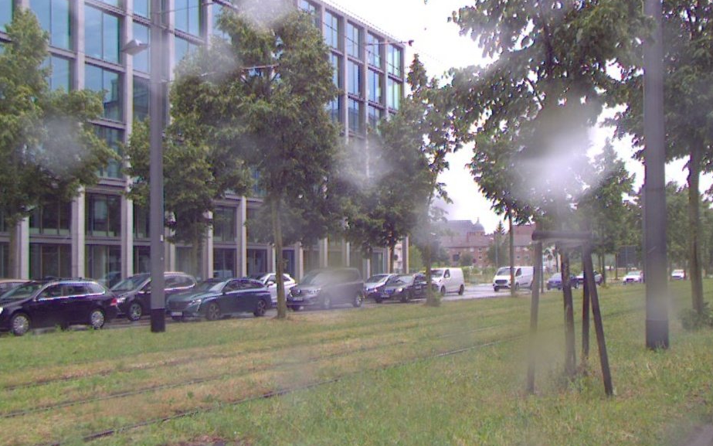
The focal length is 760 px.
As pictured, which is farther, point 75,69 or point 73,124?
point 75,69

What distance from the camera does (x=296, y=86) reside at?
21.3m

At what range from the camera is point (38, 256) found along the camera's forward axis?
1732 inches

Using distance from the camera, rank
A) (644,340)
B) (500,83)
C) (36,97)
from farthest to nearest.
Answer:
1. (36,97)
2. (644,340)
3. (500,83)

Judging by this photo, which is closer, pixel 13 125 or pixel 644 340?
pixel 644 340

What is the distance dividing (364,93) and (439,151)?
43294 millimetres

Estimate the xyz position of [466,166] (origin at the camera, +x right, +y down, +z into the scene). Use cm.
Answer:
(559, -277, 3907)

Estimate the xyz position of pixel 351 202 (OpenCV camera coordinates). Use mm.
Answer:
(-300, -1218, 48446)

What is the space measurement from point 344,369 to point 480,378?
75.8 inches

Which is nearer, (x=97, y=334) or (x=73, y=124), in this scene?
(x=97, y=334)

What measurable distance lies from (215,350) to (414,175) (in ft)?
59.2

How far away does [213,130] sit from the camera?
803 inches

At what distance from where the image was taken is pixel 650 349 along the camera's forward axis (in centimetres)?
1077

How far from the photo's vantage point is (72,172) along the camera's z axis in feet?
99.1

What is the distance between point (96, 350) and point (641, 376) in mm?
8770

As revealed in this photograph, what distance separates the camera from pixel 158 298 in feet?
58.4

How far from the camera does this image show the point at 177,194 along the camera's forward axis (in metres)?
34.6

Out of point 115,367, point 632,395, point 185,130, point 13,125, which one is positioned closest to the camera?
point 632,395

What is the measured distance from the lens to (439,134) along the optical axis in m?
32.4

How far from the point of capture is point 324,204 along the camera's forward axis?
4603 cm

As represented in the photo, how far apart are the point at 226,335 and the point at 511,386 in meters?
9.05

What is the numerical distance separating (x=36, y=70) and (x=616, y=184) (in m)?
41.1

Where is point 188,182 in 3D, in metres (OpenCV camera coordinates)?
(-7.76, -1.78, 34.89)
